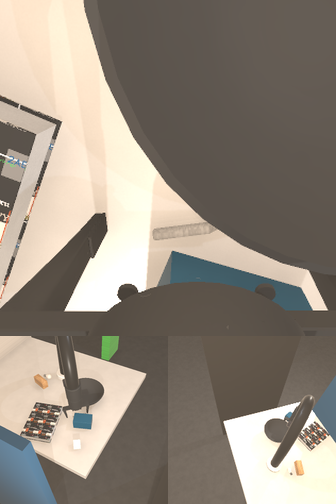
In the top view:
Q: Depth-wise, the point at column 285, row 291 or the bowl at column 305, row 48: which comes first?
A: the bowl at column 305, row 48
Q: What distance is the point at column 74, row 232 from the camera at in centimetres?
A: 14.5 centimetres
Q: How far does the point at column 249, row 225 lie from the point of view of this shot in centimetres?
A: 8.6 centimetres
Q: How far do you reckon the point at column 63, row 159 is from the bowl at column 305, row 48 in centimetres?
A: 11.5 centimetres
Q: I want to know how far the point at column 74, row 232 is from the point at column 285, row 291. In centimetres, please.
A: 11.4 centimetres
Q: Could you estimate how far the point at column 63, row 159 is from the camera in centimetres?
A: 13.1 centimetres
